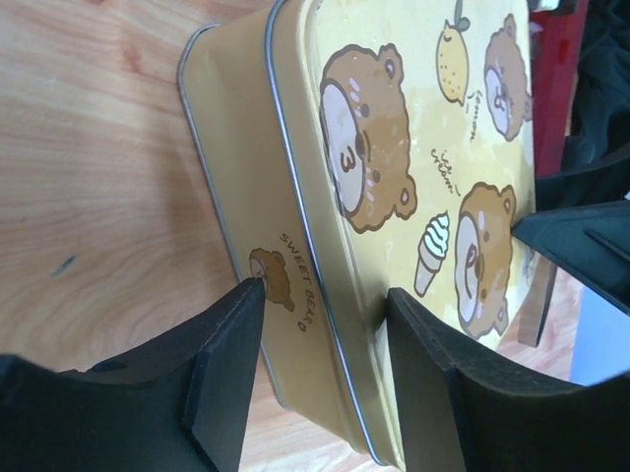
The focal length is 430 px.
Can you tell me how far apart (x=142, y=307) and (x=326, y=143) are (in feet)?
0.287

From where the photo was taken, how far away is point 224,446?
9.4 centimetres

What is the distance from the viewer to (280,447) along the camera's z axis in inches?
8.31

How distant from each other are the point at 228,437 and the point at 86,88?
0.358 feet

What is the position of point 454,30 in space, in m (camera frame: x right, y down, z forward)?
(0.057, -0.084, 0.172)

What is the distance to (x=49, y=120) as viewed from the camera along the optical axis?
12.4 cm

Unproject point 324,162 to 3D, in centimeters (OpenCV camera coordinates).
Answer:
(0.3, -2.1, 12.3)

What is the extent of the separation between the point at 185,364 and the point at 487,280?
180mm

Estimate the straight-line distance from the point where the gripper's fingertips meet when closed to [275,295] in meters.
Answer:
0.019

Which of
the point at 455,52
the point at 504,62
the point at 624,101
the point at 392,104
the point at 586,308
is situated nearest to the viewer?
the point at 392,104

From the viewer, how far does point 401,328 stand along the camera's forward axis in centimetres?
11.1

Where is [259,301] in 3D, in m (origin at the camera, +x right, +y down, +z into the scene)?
(-0.017, 0.021, 0.135)

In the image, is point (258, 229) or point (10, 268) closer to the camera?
point (10, 268)

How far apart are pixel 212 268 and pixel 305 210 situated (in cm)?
5.9

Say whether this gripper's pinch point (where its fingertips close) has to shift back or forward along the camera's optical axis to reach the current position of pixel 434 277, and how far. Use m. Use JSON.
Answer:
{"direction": "forward", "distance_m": 0.027}

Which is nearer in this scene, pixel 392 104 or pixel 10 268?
pixel 10 268

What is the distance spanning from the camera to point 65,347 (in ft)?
0.441

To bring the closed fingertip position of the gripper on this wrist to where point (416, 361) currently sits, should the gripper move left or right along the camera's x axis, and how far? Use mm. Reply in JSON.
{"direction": "right", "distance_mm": 19}

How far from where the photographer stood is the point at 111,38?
134 mm

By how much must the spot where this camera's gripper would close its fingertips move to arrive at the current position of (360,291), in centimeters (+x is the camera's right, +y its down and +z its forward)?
(1.2, -0.2, -1.4)

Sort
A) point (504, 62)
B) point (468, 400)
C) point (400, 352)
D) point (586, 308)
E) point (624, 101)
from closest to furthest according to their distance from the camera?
point (468, 400) → point (400, 352) → point (504, 62) → point (624, 101) → point (586, 308)

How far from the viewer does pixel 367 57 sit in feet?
0.437

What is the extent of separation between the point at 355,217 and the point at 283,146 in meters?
0.031

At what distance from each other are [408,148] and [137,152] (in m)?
0.094

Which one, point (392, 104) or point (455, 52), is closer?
point (392, 104)

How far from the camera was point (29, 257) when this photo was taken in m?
0.125

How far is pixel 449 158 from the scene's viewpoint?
0.178 m
